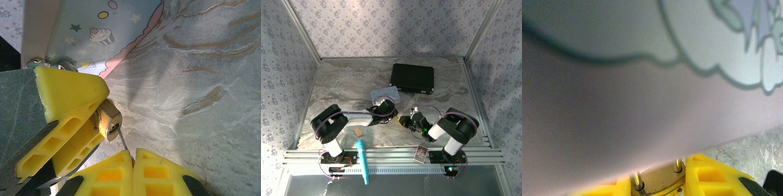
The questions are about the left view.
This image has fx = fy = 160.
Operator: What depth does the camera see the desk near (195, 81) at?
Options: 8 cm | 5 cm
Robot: 8 cm
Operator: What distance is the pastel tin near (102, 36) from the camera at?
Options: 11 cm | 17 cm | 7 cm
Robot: 11 cm
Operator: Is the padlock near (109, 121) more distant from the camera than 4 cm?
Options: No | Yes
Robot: Yes
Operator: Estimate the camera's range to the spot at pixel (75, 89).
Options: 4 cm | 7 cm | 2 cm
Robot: 7 cm
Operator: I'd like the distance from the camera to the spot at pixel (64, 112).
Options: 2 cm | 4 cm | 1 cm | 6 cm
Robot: 6 cm
